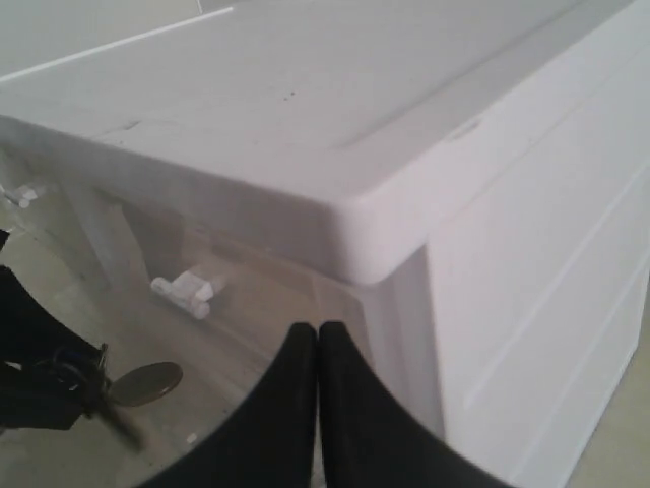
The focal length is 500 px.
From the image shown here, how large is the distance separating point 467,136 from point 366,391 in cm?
6.2

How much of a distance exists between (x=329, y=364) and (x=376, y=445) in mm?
26

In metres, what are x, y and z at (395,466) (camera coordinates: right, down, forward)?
(0.009, 0.030, 0.063)

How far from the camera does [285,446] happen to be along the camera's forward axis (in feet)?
0.22

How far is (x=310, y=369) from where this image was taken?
0.09 m

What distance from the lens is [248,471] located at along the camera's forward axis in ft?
0.20

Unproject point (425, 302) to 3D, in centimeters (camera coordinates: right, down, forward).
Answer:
(2.5, 1.9, 12.3)

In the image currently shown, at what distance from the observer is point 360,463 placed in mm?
64

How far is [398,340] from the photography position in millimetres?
132

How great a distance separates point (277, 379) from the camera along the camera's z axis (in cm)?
8.8

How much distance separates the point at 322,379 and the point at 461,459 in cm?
3.3

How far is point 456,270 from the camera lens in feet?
0.41

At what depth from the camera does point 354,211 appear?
0.314ft

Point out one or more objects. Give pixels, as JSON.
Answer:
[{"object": "disc", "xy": [145, 382]}]
